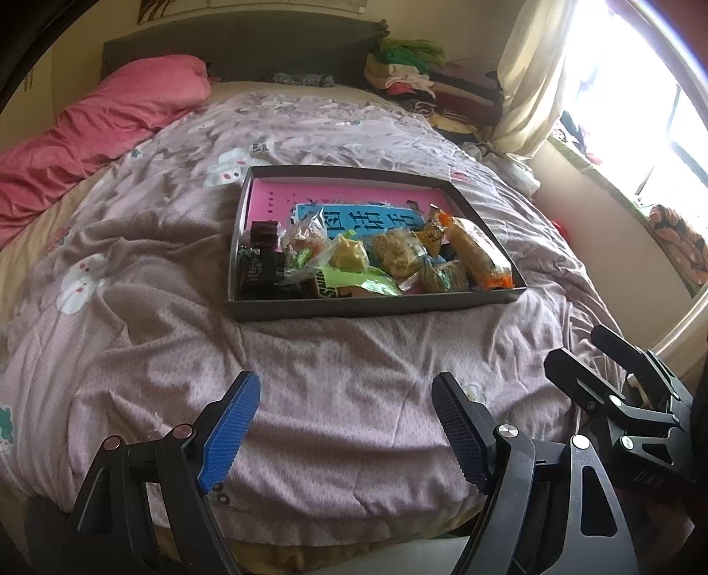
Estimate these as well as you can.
From the viewpoint of this photo, the point at [386, 351] is 21.2 centimeters away.
The point at [406, 323] is at a depth of 23.2 centimeters.
Of the point at [501, 141] and the point at [370, 202], the camera is farther from the point at [501, 141].
The range from the camera to the point at [352, 209] is 33.0 centimeters.
The direct distance between the point at [352, 209] and the point at [386, 351] works out to 19.7 centimeters.
The z-distance from the camera to the point at [301, 119] is 59.7 centimeters.
The point at [325, 428] sits 17.0 centimeters from the camera.
